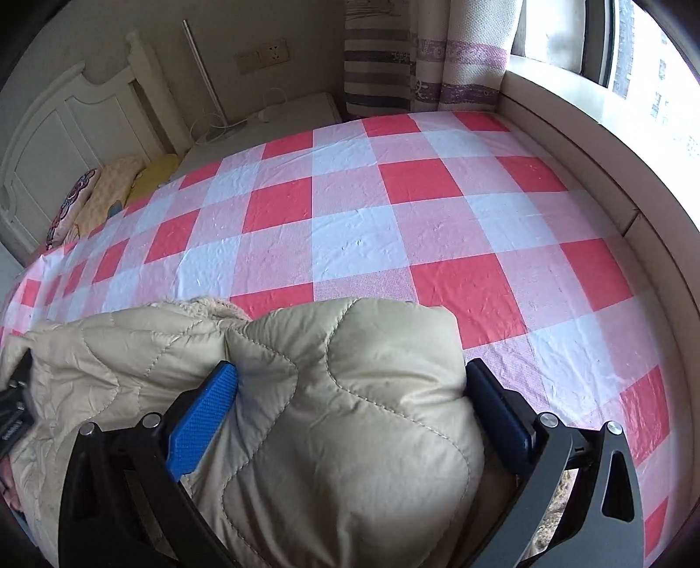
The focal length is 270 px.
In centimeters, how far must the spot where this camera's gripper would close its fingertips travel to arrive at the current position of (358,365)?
4.2

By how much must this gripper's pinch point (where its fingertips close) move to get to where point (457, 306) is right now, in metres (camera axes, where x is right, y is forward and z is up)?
(0.053, 0.003, 0.027)

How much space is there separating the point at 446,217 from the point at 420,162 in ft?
0.232

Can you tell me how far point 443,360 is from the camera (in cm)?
9.3

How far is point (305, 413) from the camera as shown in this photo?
84 mm

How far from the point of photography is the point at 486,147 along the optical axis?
0.212 m

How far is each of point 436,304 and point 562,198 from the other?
0.164 m

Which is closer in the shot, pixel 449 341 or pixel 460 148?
pixel 449 341

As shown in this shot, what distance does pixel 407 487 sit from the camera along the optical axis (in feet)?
0.206

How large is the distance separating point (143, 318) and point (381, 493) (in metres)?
0.143

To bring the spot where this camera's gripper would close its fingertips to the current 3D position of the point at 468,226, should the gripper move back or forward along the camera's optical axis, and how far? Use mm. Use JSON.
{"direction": "forward", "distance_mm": 31}

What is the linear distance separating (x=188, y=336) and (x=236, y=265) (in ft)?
0.222

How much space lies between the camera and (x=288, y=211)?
0.624 feet

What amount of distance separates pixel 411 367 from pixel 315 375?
0.110ft

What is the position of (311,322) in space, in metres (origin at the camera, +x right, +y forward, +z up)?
(-0.016, 0.102, -0.013)

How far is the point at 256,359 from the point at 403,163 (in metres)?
0.187

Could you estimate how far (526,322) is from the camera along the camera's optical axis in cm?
12.1

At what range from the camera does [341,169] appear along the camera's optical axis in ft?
0.687

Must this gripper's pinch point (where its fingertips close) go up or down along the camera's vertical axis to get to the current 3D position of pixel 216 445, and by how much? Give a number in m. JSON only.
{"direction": "down", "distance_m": 0.026}

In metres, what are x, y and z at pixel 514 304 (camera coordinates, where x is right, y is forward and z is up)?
(0.088, 0.129, -0.008)

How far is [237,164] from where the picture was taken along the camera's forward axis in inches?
9.87

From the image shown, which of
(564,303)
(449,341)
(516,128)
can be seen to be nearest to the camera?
(449,341)

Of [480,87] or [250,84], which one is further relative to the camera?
[250,84]

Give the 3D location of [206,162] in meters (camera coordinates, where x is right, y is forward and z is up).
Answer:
(-0.412, 0.611, 0.356)

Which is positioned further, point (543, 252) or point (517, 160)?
point (517, 160)

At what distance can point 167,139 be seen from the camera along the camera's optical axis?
0.724m

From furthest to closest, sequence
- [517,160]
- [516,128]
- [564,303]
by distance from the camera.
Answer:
[516,128], [517,160], [564,303]
